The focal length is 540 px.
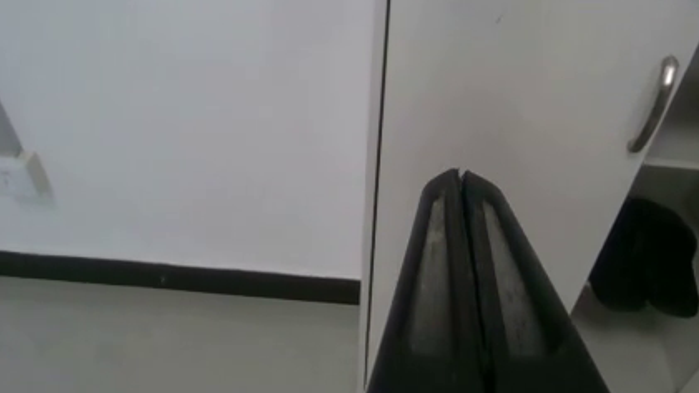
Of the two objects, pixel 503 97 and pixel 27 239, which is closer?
pixel 503 97

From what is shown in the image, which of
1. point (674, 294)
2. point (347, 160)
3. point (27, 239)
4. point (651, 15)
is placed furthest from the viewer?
point (27, 239)

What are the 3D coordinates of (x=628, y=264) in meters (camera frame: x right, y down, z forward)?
(0.349, 0.085, 0.641)

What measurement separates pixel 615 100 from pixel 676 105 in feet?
0.788

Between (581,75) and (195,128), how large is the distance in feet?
1.839

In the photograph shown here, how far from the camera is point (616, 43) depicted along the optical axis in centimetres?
36.9

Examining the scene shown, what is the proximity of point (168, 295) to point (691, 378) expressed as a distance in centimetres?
86.1

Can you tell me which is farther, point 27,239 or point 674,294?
point 27,239

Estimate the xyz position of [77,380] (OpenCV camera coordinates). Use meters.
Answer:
(-0.425, 0.292, 0.909)

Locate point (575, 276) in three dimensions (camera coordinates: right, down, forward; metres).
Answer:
(0.235, 0.082, 0.538)

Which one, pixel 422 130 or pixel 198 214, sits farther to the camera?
pixel 198 214

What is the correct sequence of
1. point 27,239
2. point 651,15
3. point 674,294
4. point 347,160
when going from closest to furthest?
point 651,15, point 674,294, point 347,160, point 27,239

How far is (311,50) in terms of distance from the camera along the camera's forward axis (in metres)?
0.693

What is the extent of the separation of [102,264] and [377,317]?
24.31 inches

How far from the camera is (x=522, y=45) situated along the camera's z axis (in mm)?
377

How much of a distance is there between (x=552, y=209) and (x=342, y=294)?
1.852 feet

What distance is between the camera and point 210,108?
76.9 cm

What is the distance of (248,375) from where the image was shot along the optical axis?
905 millimetres

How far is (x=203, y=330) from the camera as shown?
96.8 cm

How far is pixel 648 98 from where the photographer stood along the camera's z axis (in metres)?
0.395

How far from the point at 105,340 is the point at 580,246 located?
2.615 ft

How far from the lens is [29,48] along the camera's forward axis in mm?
748

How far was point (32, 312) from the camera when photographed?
3.292ft
